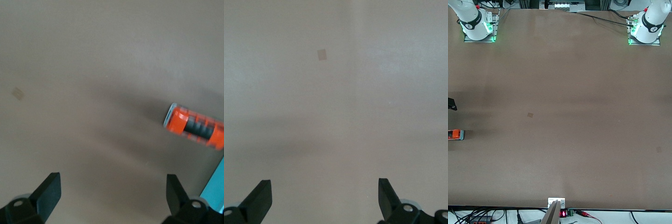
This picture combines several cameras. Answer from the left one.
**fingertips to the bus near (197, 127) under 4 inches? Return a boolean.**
false

